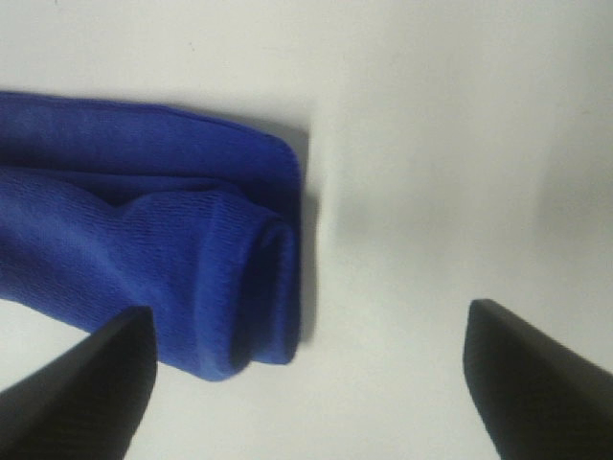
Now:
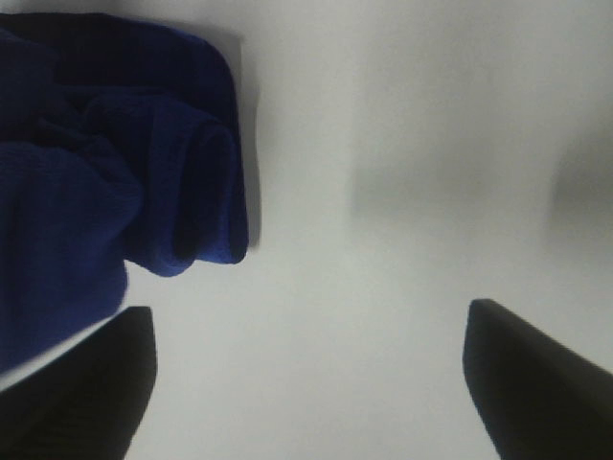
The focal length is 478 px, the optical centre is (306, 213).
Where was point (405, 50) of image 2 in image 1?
[358, 136]
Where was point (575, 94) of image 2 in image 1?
[506, 180]
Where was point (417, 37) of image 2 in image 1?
[368, 126]
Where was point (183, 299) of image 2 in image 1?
hidden
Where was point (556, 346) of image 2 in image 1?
on the gripper
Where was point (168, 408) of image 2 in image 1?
out of view
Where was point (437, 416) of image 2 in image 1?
out of view
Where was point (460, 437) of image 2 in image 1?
out of view
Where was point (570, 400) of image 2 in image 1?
on the gripper
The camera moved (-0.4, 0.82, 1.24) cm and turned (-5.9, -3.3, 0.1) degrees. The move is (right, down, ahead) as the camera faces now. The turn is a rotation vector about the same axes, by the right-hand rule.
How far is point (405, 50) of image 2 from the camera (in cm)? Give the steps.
Match in image 1: (358, 136)
Lens distortion: small
Corrected for the turn = (358, 136) rotated by (5.9, 3.3, -0.1) degrees = (387, 83)
Disparity in y = 83 − 50 = 33 px
Pixels from centre = 83 − 213 = -130 px
Depth = (focal length × move down − pixels from centre × move ahead) ÷ disparity = (478 × 0.82 − (-130) × 1.24) ÷ 33 = (391.96 − (-161.2)) ÷ 33 = 553.16 ÷ 33 = 16.8 cm
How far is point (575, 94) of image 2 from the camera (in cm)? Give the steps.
Match in image 1: (506, 180)
Lens distortion: small
Corrected for the turn = (506, 180) rotated by (5.9, 3.3, -0.1) degrees = (542, 128)
Disparity in y = 128 − 94 = 34 px
Pixels from centre = 128 − 213 = -85 px
Depth = (focal length × move down − pixels from centre × move ahead) ÷ disparity = (478 × 0.82 − (-85) × 1.24) ÷ 34 = (391.96 − (-105.4)) ÷ 34 = 497.36 ÷ 34 = 14.6 cm
